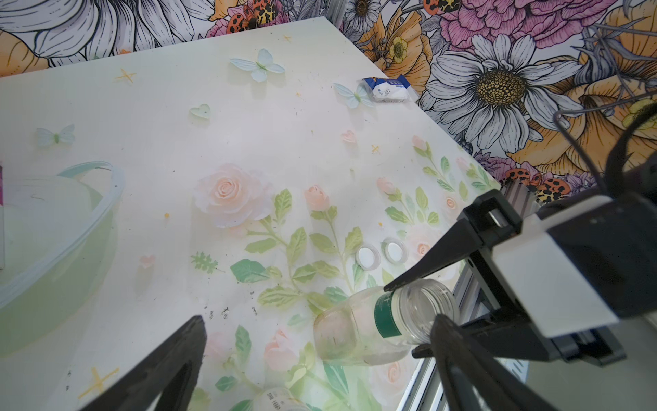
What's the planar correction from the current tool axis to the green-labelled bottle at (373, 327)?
right: 0.043 metres; down: 0.086 metres
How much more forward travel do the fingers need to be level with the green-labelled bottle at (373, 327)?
~0.062 metres
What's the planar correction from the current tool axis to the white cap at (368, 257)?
right: 0.079 metres; down: 0.172 metres
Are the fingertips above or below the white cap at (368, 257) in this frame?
below
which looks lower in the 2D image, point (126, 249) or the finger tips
the finger tips
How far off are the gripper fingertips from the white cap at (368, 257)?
~0.310 metres
